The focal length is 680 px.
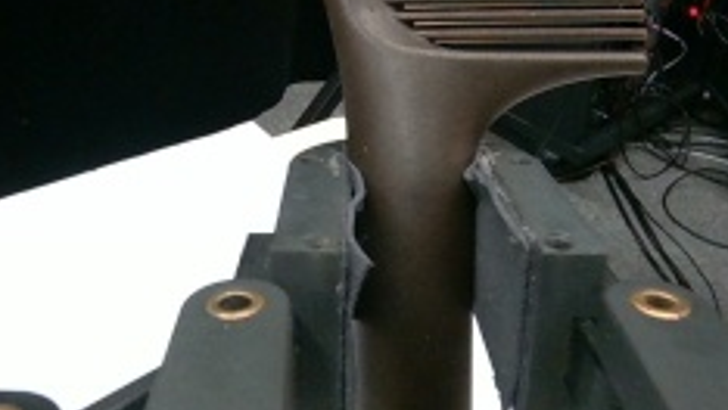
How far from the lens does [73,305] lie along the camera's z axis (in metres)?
0.346

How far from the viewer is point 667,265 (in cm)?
139.1

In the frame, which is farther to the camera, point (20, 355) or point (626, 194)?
point (626, 194)

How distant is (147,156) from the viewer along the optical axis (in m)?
0.455

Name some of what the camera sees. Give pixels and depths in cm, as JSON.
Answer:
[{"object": "comb", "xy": [427, 100], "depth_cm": 9.1}]

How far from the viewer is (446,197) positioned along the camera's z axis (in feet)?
0.314

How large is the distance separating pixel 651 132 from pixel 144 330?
1717 millimetres

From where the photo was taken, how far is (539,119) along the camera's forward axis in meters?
1.640

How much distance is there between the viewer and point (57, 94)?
0.509 meters

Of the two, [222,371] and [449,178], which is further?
[449,178]

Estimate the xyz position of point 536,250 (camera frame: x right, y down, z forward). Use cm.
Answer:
(1.9, 0.5, 7.4)

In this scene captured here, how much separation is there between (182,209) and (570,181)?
137.6 centimetres

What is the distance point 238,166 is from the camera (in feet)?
1.489

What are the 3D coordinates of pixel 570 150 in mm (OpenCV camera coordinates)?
(484, -129, 1589)

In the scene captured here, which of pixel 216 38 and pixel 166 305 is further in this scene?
pixel 216 38

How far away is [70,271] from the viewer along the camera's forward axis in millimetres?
364

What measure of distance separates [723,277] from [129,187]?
1.298 meters

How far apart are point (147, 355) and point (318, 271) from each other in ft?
0.903
